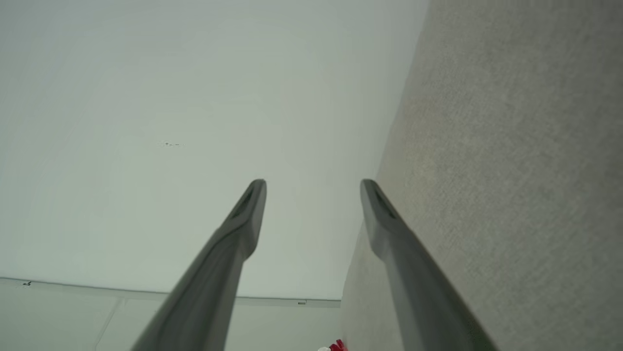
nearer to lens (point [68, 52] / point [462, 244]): point [462, 244]
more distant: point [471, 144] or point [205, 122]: point [205, 122]
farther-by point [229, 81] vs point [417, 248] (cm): 47
